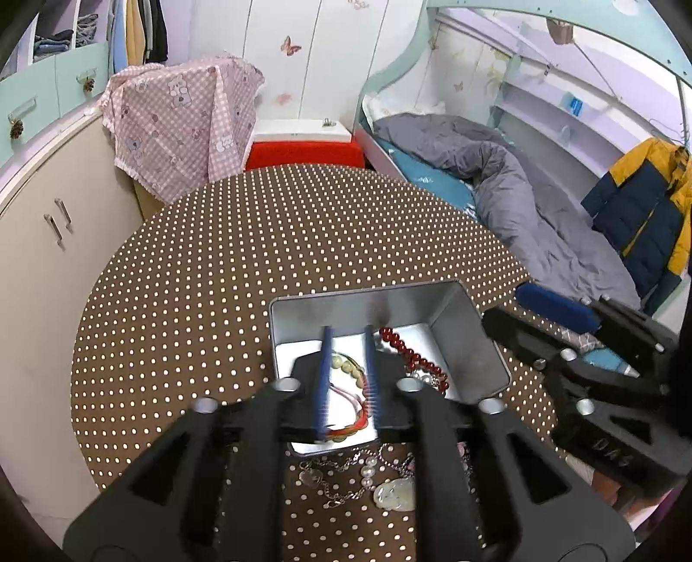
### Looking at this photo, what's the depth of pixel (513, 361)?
roughly 226 millimeters

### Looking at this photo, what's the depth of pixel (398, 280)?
roughly 275 millimeters

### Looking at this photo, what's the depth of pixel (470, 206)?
roughly 1002 millimeters

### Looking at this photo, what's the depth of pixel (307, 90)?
roughly 1365 millimeters

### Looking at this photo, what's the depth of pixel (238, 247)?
roughly 267 millimeters

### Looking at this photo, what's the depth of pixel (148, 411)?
roughly 138 millimeters

